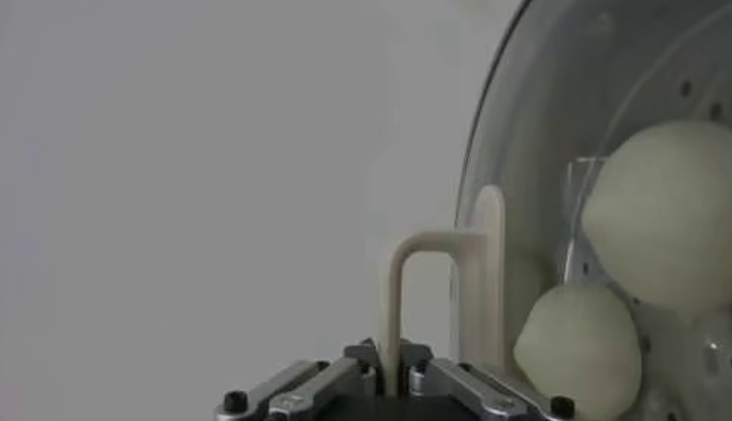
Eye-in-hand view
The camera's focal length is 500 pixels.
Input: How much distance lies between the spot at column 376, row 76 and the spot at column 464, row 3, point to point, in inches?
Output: 5 inches.
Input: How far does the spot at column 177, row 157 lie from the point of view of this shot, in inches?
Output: 20 inches.
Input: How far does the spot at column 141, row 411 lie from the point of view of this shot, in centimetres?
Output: 48 centimetres.
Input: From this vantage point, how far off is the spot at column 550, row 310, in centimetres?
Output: 28 centimetres.
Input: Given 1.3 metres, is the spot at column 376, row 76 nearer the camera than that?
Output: Yep.
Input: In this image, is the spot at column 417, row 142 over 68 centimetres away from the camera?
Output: Nope.
